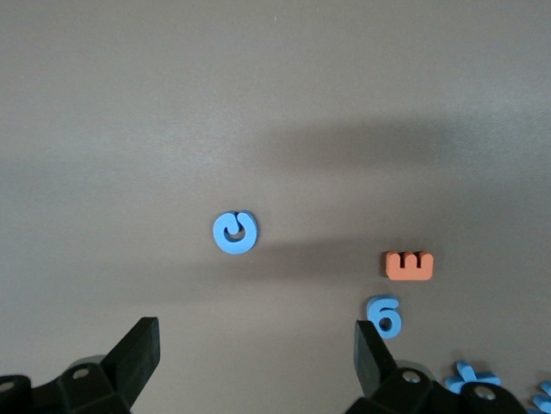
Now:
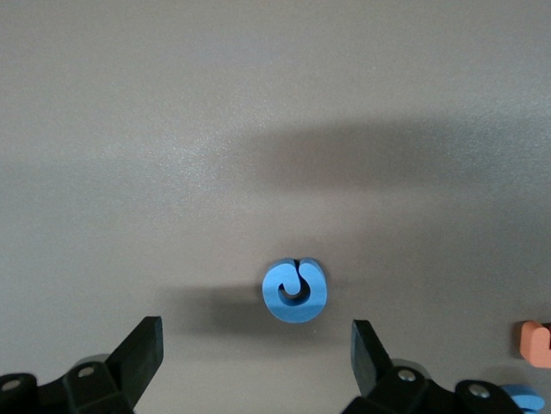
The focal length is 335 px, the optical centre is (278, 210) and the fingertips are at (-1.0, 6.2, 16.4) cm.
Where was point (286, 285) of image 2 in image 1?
[229, 228]
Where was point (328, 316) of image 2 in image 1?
[259, 250]
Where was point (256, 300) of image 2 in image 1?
[208, 239]
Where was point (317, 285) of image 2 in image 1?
[249, 228]
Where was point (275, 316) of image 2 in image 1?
[222, 249]
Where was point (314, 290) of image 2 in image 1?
[248, 231]
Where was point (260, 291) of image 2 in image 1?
[211, 232]
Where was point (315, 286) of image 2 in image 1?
[248, 228]
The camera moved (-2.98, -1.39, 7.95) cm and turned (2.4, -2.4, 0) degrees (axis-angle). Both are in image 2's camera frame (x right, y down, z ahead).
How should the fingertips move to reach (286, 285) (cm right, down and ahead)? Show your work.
In image 1: (229, 228)
Lens distortion: small
Corrected for the turn = (229, 228) rotated by (-2.4, 2.4, 0) degrees = (243, 242)
Shift in x = 243 - 286 = -43 px
Pixels from centre = 243 - 278 = -35 px
Depth = (focal length * move right - pixels from centre * move ahead) / shift = (335 * (-2.98) - (-35) * 7.95) / (-43) = (-998.3 - (-278.25)) / (-43) = -720.05 / (-43) = 16.7 cm
Right of the camera = (x - centre x) * depth / focal length = (286 - 278) * 16.7 / 335 = 0.4 cm
Down from the camera = (y - centre y) * depth / focal length = (285 - 210) * 16.7 / 335 = 3.7 cm
Offset = (right, down, depth) - fingertips = (0.4, 3.7, 16.7) - (-1.0, 6.2, 16.4) = (1.4, -2.5, 0.3) cm
Is that point where the fingertips would close? no
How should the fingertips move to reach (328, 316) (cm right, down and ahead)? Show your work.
In image 1: (259, 250)
Lens distortion: small
Corrected for the turn = (259, 250) rotated by (-2.4, 2.4, 0) degrees = (273, 264)
Shift in x = 273 - 328 = -55 px
Pixels from centre = 273 - 278 = -5 px
Depth = (focal length * move right - pixels from centre * move ahead) / shift = (335 * (-2.98) - (-5) * 7.95) / (-55) = (-998.3 - (-39.75)) / (-55) = -958.55 / (-55) = 17.4 cm
Right of the camera = (x - centre x) * depth / focal length = (328 - 278) * 17.4 / 335 = 2.6 cm
Down from the camera = (y - centre y) * depth / focal length = (316 - 210) * 17.4 / 335 = 5.5 cm
Offset = (right, down, depth) - fingertips = (2.6, 5.5, 17.4) - (-1.0, 6.2, 16.4) = (3.6, -0.7, 1.0) cm
Is that point where the fingertips would close? maybe
